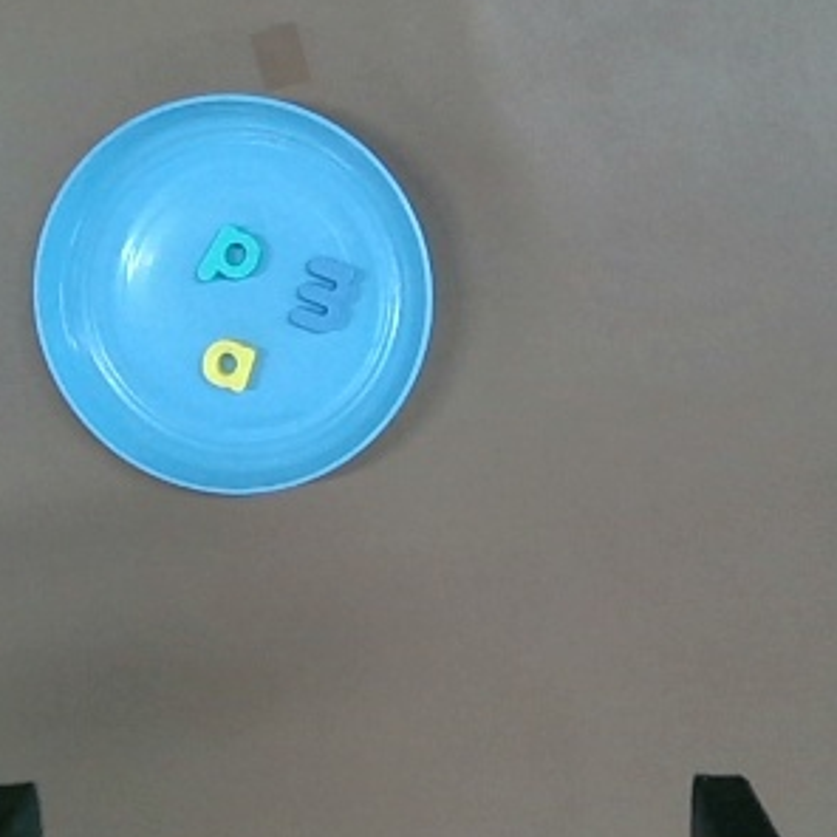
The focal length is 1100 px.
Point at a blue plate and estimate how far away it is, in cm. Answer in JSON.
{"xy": [137, 400], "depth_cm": 56.6}
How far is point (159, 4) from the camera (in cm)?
54.9
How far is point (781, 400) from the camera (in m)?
0.579
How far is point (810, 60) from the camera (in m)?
0.558
